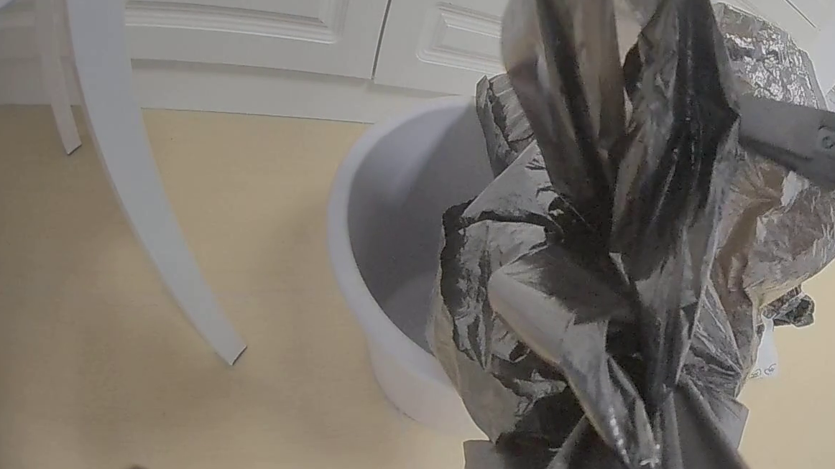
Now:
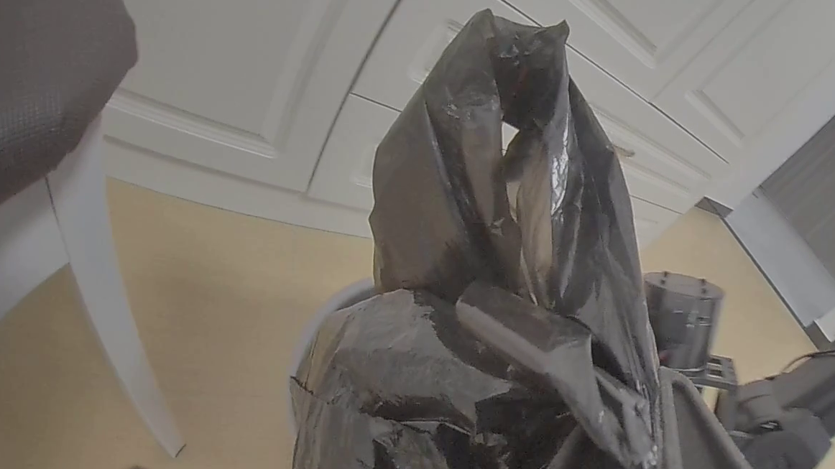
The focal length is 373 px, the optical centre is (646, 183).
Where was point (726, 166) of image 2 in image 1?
[813, 32]
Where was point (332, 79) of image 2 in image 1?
out of view
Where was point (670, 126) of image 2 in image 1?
out of view
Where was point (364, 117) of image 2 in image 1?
out of view
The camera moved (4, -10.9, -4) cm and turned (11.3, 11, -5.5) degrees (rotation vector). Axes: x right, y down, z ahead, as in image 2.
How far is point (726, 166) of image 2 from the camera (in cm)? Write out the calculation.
In image 1: (813, 32)
Lens distortion: too large to triangulate
Depth ≈ 92.4 cm
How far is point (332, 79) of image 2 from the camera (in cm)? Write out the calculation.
In image 1: out of view, so can't triangulate
Depth ≈ 32.6 cm
